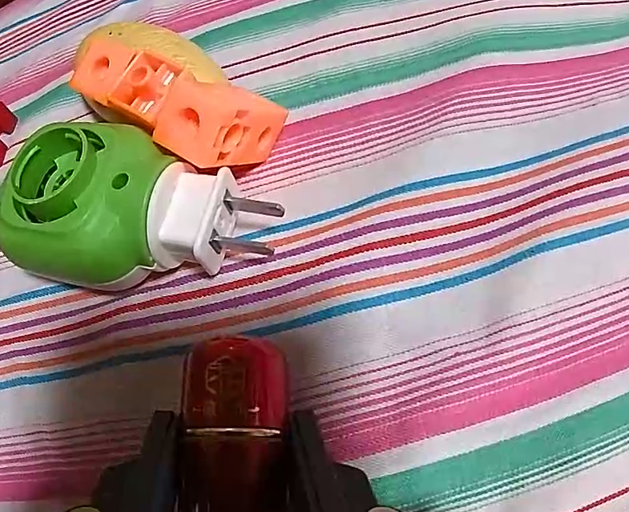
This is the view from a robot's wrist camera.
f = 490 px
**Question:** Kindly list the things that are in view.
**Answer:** In view are a green and white plug-in device, orange plastic blocks, a yellowish rounded object, a shiny dark red object in a gripper, part of a red object at the left edge, and a striped cloth.

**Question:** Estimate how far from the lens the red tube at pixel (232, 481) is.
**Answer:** ~3.9 inches

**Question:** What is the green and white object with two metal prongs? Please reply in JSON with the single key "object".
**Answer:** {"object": "plug-in device, resembling a vaporizer"}

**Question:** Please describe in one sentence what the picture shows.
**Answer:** A gripper holds a shiny dark red object above a striped cloth on which several small items, including a plug-in device and some plastic blocks, are lying.

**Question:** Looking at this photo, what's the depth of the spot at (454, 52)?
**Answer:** ~6.6 inches

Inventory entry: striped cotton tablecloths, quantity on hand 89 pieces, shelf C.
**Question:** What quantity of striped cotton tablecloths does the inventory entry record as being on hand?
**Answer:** The entry records 89 pieces on hand.

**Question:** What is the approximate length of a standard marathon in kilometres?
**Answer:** About 42.2 kilometres

